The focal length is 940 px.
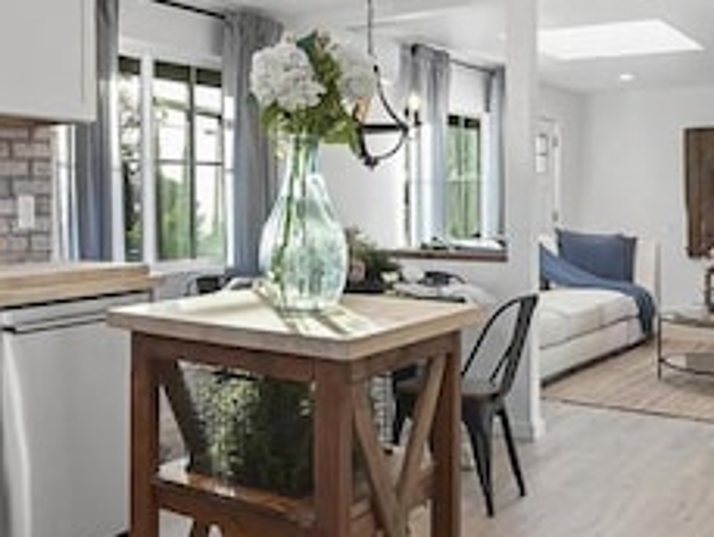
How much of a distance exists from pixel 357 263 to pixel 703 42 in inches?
164

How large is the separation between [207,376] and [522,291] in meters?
3.21

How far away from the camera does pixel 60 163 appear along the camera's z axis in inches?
158

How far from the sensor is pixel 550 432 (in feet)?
16.9

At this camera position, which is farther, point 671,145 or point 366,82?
point 671,145

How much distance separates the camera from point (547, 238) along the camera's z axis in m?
9.00

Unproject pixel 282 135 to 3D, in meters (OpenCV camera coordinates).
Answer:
(-0.18, -0.31, 2.15)

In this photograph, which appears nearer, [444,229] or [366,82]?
[366,82]

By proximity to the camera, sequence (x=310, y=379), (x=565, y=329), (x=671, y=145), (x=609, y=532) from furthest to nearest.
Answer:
(x=671, y=145)
(x=565, y=329)
(x=609, y=532)
(x=310, y=379)

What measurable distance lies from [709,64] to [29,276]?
720 centimetres

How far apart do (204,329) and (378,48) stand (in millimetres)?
4995

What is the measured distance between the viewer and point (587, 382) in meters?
6.44

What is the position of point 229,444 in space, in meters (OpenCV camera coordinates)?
(-0.30, 0.39, 2.13)

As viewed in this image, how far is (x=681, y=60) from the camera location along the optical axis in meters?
8.39

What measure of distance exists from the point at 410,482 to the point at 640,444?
3078mm

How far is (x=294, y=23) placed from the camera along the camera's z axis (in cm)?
566

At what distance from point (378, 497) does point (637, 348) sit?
630cm

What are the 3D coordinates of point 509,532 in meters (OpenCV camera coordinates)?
(0.53, 0.96, 3.64)

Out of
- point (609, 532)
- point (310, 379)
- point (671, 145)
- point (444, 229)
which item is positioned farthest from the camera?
point (671, 145)

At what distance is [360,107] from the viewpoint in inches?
86.2

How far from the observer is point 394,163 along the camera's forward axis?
7.09 m

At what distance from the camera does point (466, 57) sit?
8.07 metres

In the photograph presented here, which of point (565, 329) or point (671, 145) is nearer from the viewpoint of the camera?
point (565, 329)
